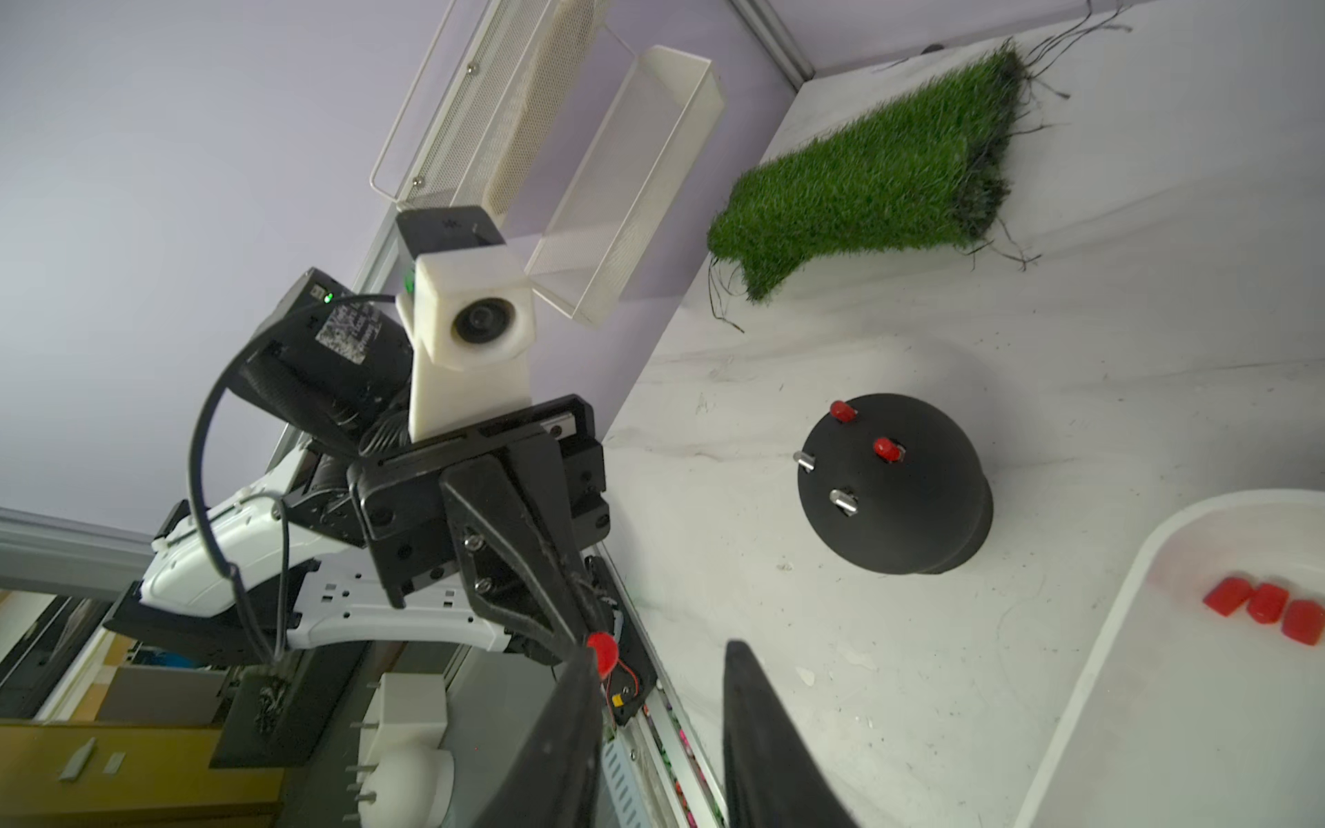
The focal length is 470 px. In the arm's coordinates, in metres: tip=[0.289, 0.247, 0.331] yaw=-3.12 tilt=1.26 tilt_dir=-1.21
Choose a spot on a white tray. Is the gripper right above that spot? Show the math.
White tray: pixel (1189, 737)
Going straight down, the gripper lands at: (1055, 746)
Offset right in the image ≈ 0.059 m
Offset up in the image ≈ 0.002 m
Image right, in the arm's axes = (cos(yaw), sin(yaw)) = (cos(-3.12), sin(-3.12)) = (-1.000, -0.022)
Image up, in the arm's axes = (-sin(yaw), cos(yaw)) = (0.022, -1.000)
Move = offset right × image right + offset up × image up = 0.059 × (-1.000, -0.022) + 0.002 × (0.022, -1.000) = (-0.059, -0.003) m
Target = tip + move = (0.289, 0.247) + (-0.059, -0.003) = (0.230, 0.244) m
Distance to move = √((-0.059)² + (-0.003)²) = 0.059 m
Lined up (within 0.02 m)? 0.059 ≥ 0.02, so no
